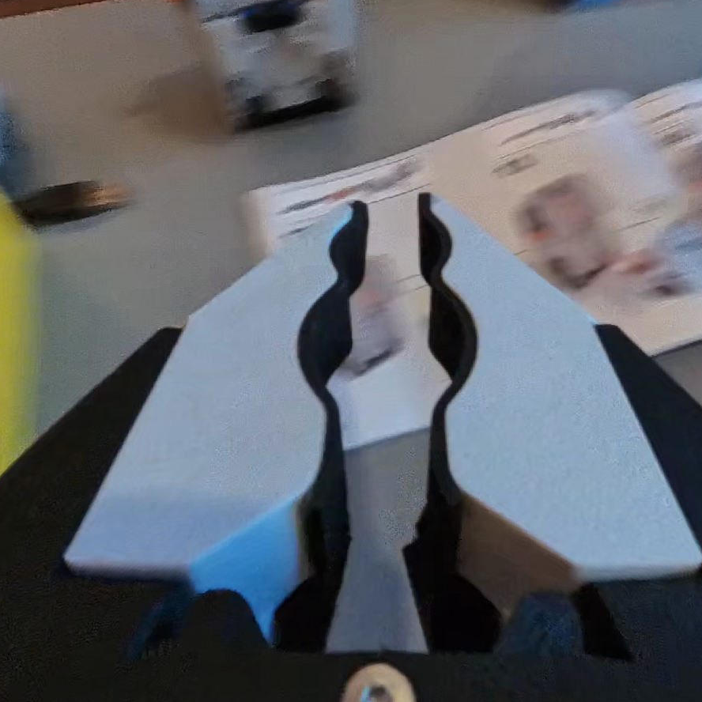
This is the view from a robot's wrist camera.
### What is the true 3D distance from point (x=623, y=42) to point (x=345, y=179)? Reply in plain English.
They're about 168 mm apart.

### Checking: how far is point (x=330, y=594) from my camera right now? Reply in plain English.
Roughly 216 mm from the viewpoint.

### Give me the range from the camera to point (x=331, y=39). Reply in plain English.
About 247 mm.

### What's the depth of point (x=345, y=179) in this frame? Reply in plain English.
About 280 mm.

### Point (x=1, y=224) closer than point (x=610, y=477)? (yes/no)
no

### How far into the scene is point (x=623, y=42), counting from the camera? Reply in plain English.
It's about 303 mm away.

